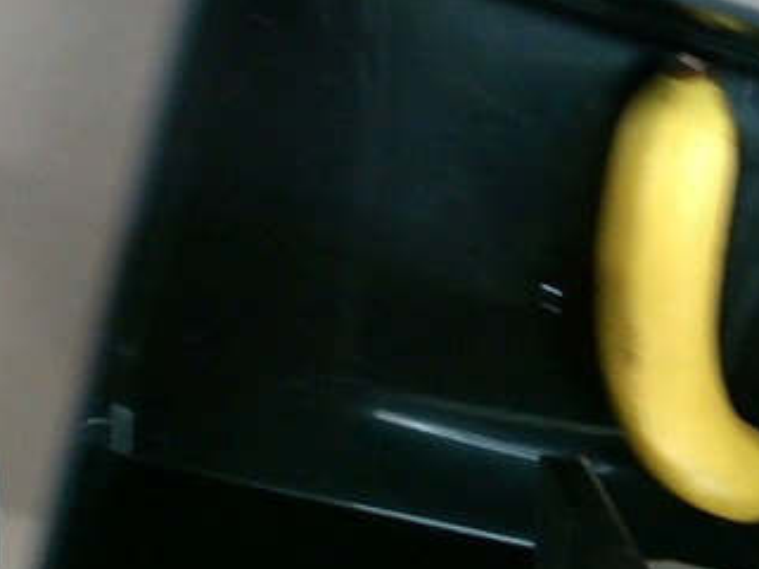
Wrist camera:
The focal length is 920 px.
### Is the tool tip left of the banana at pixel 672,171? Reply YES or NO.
YES.

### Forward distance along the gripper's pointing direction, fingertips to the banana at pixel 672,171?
Along the tool axis, the banana at pixel 672,171 sits beyond the tool tip by 15.1 centimeters.

